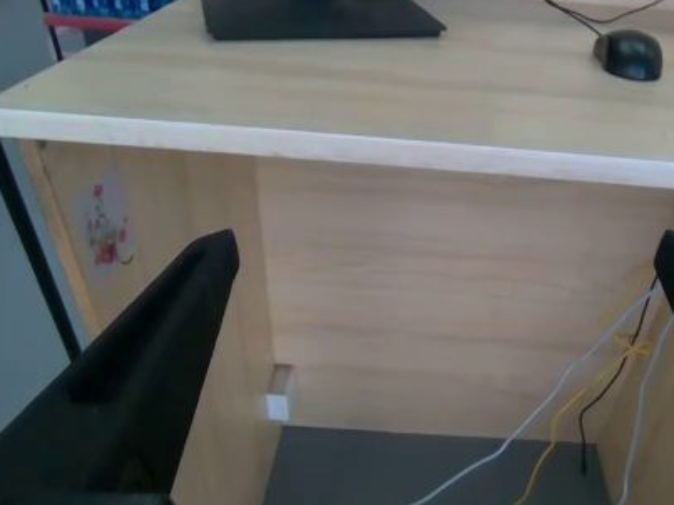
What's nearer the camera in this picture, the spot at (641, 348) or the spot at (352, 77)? The spot at (352, 77) is nearer.
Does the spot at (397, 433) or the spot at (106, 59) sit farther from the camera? It would be the spot at (397, 433).
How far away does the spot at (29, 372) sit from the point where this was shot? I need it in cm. About 140.6 centimeters from the camera.
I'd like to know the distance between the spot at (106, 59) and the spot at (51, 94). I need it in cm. It's about 7.6 centimeters.
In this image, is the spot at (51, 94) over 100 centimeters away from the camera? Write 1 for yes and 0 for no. 0
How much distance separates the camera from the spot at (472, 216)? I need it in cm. Depth: 86.8 centimeters.
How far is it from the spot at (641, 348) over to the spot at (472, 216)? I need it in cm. Just about 44.8 centimeters.
